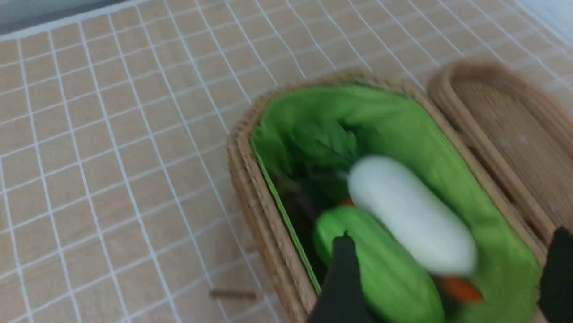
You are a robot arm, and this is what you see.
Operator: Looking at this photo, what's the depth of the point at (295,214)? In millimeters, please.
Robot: 345
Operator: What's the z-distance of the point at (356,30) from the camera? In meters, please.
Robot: 0.56
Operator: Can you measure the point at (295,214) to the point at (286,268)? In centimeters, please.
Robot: 9
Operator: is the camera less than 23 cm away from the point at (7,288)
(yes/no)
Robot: no
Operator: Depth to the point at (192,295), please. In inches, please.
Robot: 15
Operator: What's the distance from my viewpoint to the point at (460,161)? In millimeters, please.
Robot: 297
